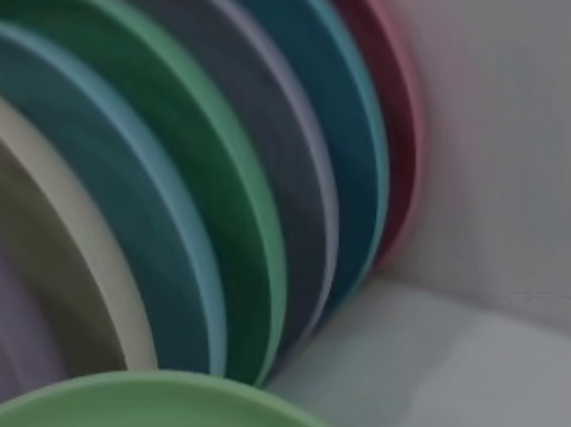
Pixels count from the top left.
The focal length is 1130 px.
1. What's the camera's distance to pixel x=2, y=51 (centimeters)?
38.7
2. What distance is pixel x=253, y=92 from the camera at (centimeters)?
41.8
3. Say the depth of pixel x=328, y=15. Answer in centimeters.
43.0
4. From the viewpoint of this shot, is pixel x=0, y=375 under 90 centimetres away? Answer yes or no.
yes
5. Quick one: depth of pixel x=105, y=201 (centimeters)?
38.3
